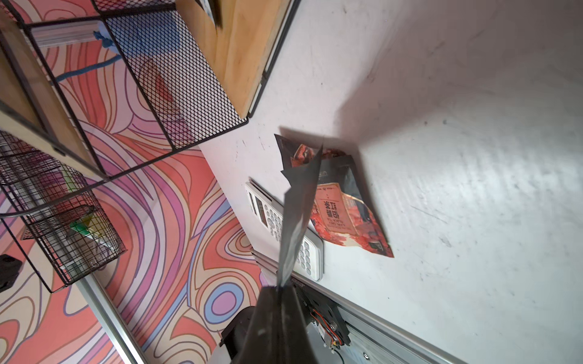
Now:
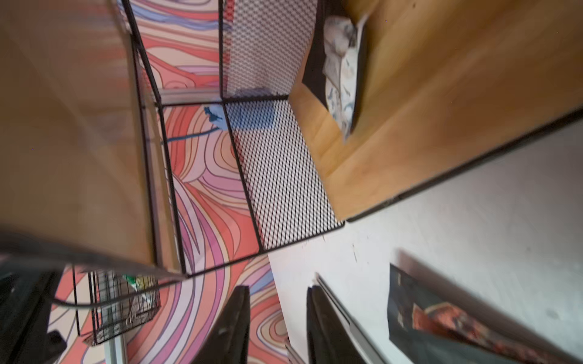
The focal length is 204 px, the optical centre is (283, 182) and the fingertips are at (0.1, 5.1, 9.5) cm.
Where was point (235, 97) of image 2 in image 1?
[115, 9]
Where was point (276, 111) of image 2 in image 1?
[176, 27]
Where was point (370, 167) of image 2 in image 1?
[240, 55]
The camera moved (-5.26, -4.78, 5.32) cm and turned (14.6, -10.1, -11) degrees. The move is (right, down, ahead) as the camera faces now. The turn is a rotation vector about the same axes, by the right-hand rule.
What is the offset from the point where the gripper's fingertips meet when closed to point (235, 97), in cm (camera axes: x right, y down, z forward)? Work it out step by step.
Match in image 1: (115, 9)
Lens distortion: small, but non-square pixels can throw off triangulation
Estimated depth ≈ 23.2 cm
Right of the camera ≈ -5.4 cm
Down from the camera ≈ -9.0 cm
From the fingertips = (right, down, depth) − fingertips = (-5.4, -9.0, 23.2) − (0.1, 5.1, 9.5) = (-5.5, -14.1, 13.7) cm
Between the fingers? no
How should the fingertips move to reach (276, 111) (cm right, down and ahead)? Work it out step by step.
Match in image 1: (176, 27)
Lens distortion: small, but non-square pixels can throw off triangulation
Estimated depth ≈ 24.2 cm
Right of the camera ≈ -0.8 cm
Down from the camera ≈ -7.8 cm
From the fingertips = (right, down, depth) − fingertips = (-0.8, -7.8, 24.2) − (0.1, 5.1, 9.5) = (-0.9, -12.9, 14.7) cm
Between the fingers? no
